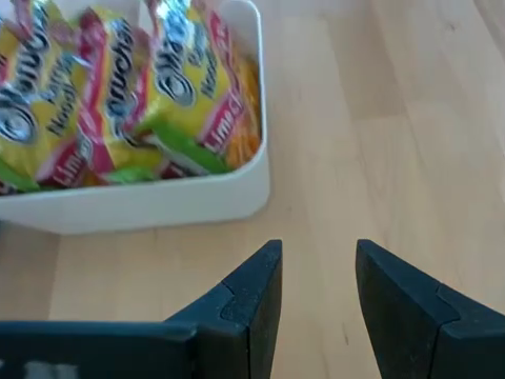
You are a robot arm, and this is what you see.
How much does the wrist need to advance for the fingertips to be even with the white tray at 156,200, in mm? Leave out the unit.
92
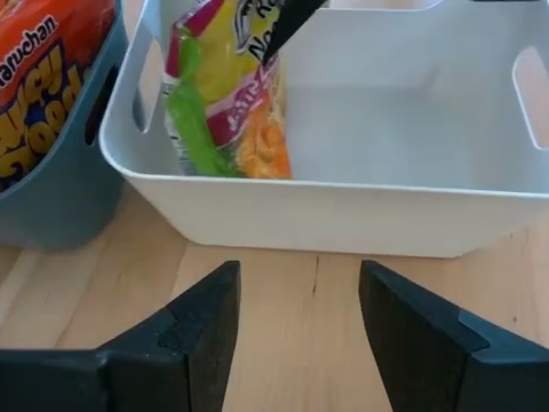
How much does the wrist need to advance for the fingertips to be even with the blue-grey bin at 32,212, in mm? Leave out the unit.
51
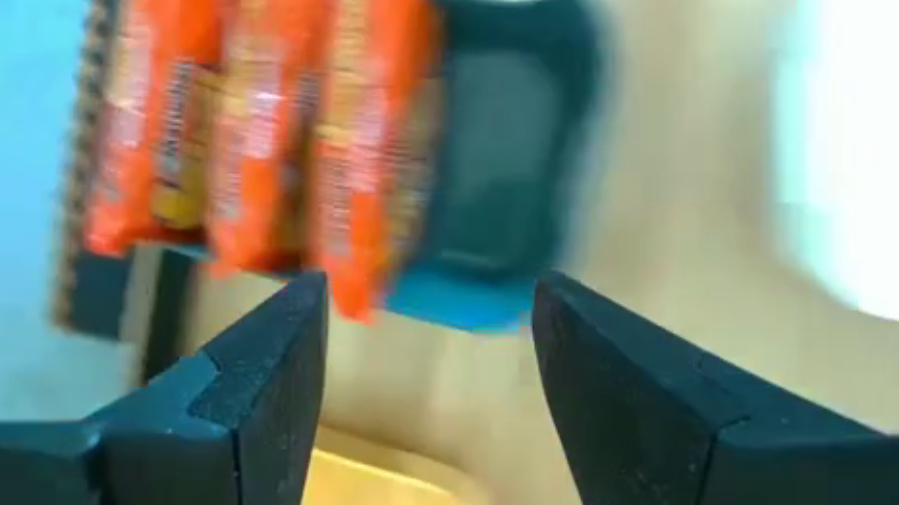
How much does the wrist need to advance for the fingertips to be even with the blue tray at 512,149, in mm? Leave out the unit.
210
